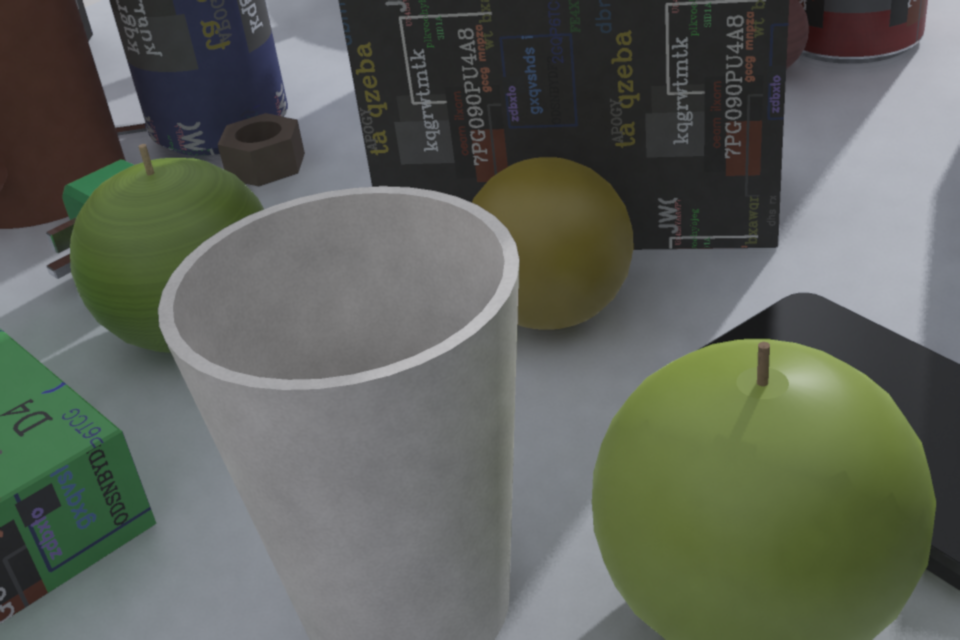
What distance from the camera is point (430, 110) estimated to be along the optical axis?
41.3 cm

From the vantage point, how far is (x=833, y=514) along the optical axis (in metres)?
0.238

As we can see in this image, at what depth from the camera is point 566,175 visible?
0.372m

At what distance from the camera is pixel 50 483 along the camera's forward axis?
312 mm

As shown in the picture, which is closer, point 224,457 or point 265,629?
point 224,457

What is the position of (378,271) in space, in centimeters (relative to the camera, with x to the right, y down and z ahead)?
(-2.5, -1.2, 28.8)

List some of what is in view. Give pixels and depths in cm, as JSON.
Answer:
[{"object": "nut", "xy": [262, 149], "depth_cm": 50.0}]

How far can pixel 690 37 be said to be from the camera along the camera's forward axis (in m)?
0.384

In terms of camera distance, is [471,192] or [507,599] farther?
[471,192]

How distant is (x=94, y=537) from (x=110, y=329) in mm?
87

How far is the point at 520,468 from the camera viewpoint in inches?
13.62

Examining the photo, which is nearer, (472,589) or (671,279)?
(472,589)

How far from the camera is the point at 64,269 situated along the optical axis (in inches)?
17.61

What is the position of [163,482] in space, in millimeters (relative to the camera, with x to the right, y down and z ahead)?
(-96, 49, 358)

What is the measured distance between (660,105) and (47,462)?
22.4 cm

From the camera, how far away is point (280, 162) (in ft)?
1.663

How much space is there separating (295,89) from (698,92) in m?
0.257

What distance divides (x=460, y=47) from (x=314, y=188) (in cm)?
12.7
